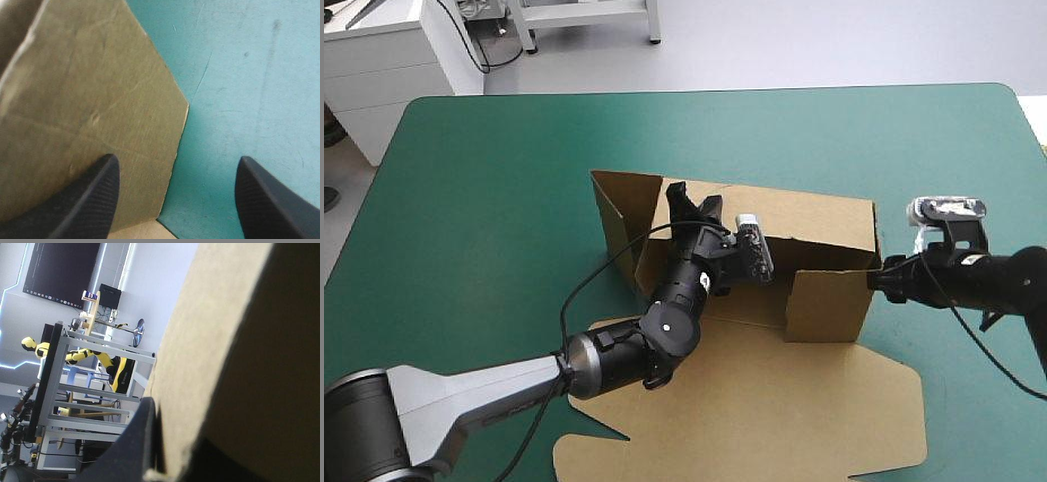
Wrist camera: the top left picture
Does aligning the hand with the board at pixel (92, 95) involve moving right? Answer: No
